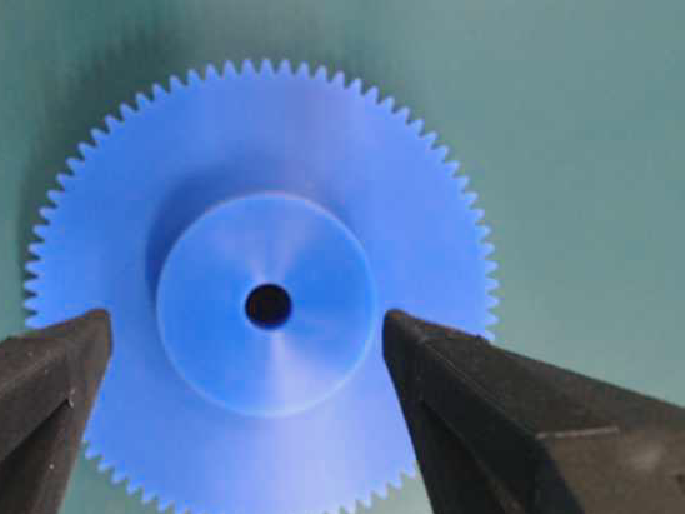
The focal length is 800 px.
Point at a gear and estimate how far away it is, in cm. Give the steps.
Location: (261, 294)
Edge pixels: (143, 494), (366, 92)
Span in pixels = √((366 - 143)² + (494 - 92)²) = 460 px
Real span ≈ 11.5 cm
Depth = focal length · real span / span in pixels = 800 · 11.5 / 460 = 20.0 cm
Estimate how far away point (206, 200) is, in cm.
19.7
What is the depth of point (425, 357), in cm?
13.7
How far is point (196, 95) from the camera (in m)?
0.20
